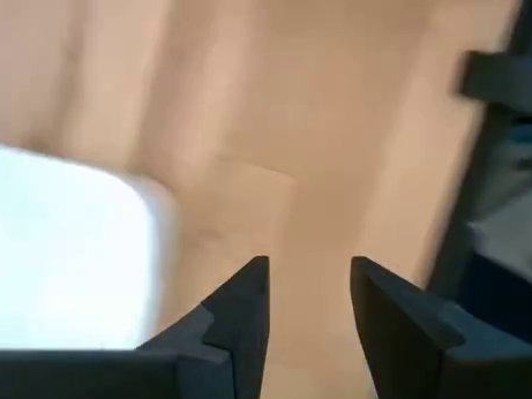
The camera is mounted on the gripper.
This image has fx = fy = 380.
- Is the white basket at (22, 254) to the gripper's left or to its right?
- Left
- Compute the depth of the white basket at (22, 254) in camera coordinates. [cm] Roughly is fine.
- Approx. 22 cm
